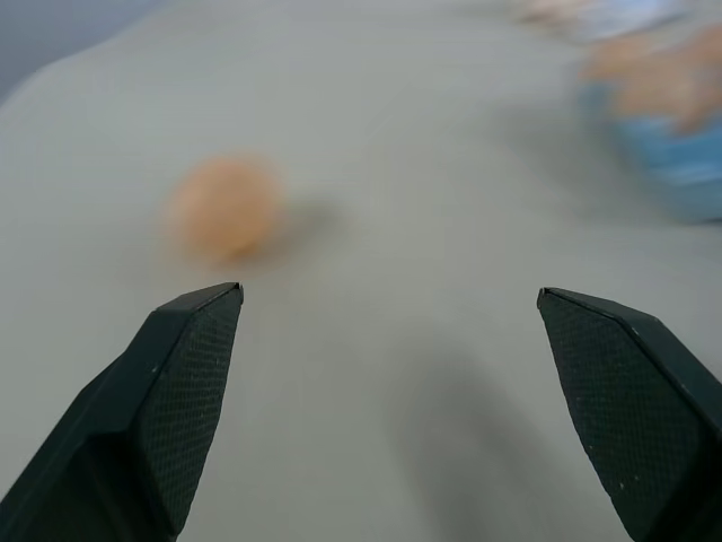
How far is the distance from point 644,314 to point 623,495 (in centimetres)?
3.0

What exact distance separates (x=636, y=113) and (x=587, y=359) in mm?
188

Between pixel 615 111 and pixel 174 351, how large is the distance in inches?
9.51

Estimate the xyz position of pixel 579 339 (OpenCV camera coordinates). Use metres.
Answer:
(0.042, 0.013, 0.085)

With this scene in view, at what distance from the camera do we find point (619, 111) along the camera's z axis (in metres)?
0.221

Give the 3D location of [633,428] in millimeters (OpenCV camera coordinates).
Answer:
(43, 24, 69)

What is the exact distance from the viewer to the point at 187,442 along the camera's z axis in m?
0.071

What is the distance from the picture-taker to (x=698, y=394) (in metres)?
0.060

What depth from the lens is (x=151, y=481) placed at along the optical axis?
0.060m

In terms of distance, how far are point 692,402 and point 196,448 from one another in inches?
2.95

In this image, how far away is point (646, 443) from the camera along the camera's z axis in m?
0.066

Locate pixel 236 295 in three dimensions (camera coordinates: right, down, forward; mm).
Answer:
(-28, 5, 100)

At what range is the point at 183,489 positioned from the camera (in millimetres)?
69

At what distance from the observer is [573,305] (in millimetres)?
88

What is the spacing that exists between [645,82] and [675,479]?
0.222 metres

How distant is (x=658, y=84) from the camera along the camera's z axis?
21.5cm

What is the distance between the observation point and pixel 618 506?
0.072 metres
